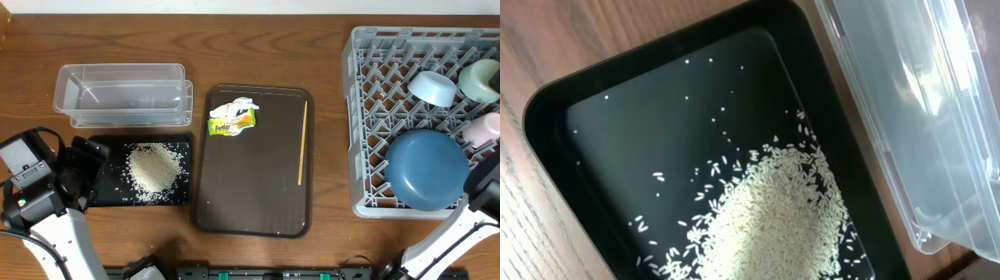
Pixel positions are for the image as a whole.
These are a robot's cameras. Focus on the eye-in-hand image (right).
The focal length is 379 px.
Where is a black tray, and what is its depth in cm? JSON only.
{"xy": [557, 118], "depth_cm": 23.8}
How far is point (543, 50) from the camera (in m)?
0.23
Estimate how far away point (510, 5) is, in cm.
22.4
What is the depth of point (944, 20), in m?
0.22
